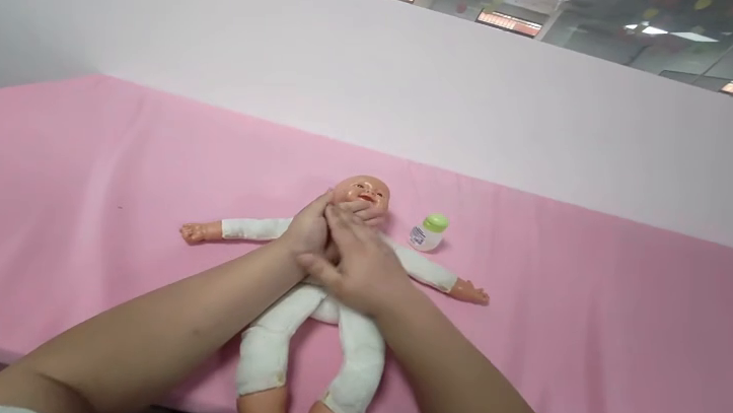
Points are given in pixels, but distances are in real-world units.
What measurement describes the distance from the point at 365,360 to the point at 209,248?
291mm

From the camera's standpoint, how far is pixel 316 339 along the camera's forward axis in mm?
423

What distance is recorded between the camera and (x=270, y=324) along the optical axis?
363 millimetres

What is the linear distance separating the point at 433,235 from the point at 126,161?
0.61 m

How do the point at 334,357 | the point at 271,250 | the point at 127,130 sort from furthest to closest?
the point at 127,130
the point at 334,357
the point at 271,250

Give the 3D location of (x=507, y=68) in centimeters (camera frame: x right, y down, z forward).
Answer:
(35.2, -45.2, 74.4)

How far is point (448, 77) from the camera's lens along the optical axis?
2.521 ft

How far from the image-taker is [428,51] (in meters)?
0.73

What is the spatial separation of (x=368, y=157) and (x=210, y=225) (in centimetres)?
52.8

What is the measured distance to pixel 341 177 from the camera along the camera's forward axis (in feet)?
2.49

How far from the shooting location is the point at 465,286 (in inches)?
22.06

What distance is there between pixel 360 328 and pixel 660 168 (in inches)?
42.07

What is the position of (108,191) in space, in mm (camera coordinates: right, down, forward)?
(-425, -32, 502)

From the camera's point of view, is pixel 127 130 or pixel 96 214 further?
pixel 127 130

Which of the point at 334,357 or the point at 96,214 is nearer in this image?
the point at 334,357

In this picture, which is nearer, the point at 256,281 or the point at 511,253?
the point at 256,281

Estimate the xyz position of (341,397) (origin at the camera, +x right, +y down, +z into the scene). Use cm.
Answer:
(-2.5, 23.1, 33.4)

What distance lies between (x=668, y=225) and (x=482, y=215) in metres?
0.70

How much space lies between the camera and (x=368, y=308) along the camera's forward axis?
1.183 ft

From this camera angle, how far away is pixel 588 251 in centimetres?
80.2

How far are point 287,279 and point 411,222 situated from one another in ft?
1.24

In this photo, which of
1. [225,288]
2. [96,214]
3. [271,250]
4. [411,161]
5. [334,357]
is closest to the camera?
[225,288]

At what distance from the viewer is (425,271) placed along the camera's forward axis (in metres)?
0.54
